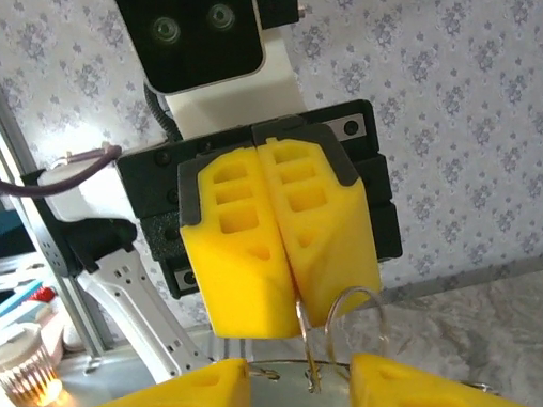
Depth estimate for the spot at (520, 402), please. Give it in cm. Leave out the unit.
55
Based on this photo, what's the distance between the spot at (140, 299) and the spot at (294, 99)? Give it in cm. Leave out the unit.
37
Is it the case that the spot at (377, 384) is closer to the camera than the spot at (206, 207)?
yes
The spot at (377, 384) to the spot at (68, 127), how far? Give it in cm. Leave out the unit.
71
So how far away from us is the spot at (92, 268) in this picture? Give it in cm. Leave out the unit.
46
